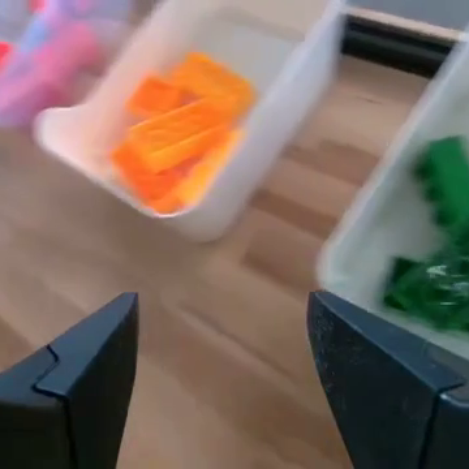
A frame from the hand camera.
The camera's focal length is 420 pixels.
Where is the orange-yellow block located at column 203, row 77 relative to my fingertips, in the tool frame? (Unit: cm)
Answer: 0.1 centimetres to the right, 5.5 centimetres up, 26.0 centimetres forward
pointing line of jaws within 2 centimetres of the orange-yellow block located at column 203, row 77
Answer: no
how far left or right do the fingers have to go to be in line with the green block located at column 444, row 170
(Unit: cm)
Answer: 14.1 centimetres to the right
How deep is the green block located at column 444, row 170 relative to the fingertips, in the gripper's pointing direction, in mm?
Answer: 150 millimetres
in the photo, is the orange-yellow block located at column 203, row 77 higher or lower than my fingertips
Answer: higher
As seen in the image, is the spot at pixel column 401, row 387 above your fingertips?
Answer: no
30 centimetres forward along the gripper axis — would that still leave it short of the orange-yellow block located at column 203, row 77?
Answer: no
